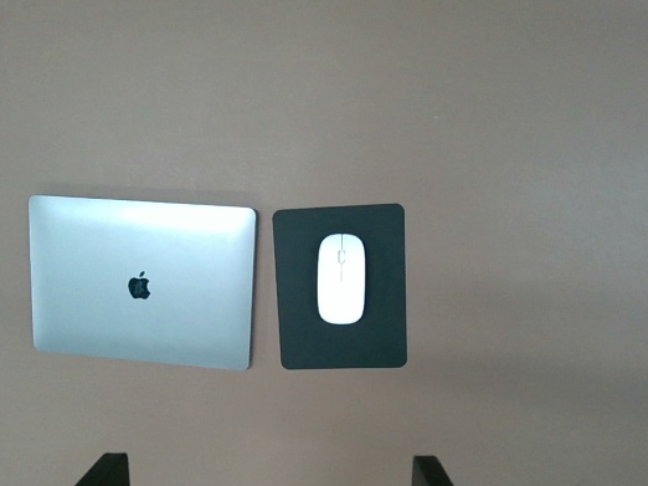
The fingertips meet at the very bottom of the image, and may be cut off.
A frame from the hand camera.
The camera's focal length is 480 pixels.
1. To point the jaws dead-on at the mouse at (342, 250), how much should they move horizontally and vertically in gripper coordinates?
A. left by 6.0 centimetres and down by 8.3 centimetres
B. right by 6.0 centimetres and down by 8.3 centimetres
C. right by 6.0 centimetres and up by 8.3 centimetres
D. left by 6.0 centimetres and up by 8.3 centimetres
C
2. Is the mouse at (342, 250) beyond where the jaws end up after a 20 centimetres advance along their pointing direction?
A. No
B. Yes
B
